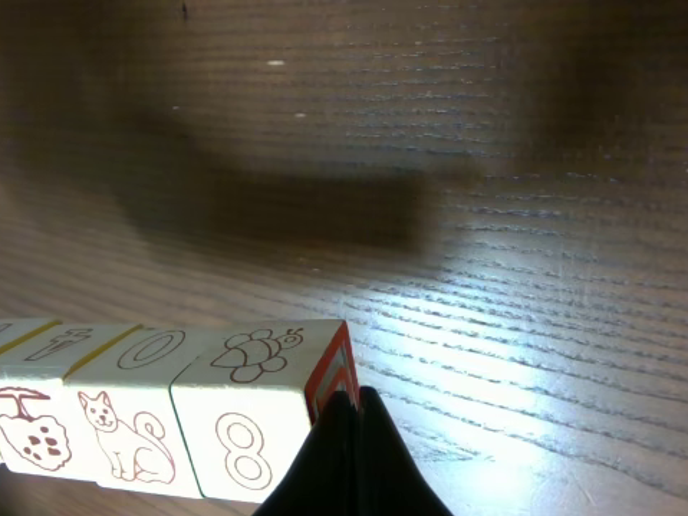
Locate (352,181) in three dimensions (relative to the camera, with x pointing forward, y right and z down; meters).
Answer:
(0.146, 0.003, -0.024)

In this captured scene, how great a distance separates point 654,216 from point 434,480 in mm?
114

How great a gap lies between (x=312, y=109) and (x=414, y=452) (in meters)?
0.12

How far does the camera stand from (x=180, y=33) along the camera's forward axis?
15.4cm

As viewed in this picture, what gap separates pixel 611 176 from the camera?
0.12m

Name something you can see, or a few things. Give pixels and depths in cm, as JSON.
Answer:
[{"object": "blocks", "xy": [132, 403], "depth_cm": 9.8}]

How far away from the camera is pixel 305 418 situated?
0.293 ft

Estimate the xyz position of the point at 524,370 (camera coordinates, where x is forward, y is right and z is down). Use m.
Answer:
(0.142, 0.055, 0.034)

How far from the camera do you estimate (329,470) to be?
6.3 centimetres

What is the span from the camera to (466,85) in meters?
0.12

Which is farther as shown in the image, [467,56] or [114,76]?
[114,76]

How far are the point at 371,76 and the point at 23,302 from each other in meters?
0.21

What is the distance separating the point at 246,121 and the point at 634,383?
0.14 metres

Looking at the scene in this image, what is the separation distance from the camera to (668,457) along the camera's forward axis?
133 millimetres

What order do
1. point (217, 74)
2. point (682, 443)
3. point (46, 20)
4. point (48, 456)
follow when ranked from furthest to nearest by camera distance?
1. point (46, 20)
2. point (217, 74)
3. point (682, 443)
4. point (48, 456)

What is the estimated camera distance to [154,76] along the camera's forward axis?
16.4 centimetres

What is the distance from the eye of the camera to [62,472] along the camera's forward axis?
111mm
